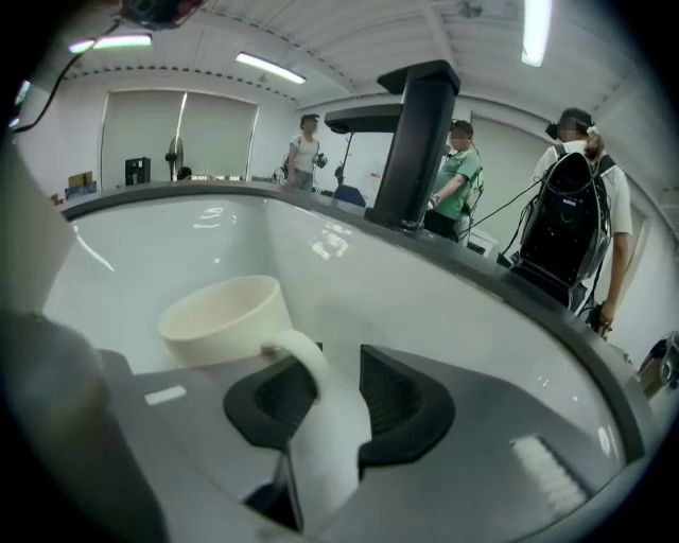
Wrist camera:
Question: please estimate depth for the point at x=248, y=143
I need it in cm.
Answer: 308.8 cm

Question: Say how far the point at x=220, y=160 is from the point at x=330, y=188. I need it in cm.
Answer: 283.9 cm

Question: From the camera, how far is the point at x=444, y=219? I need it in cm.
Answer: 127.9 cm

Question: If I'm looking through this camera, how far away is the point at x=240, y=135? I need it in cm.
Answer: 282.2 cm

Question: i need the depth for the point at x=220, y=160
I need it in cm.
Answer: 283.0 cm

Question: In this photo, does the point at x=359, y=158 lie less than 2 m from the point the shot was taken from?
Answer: no

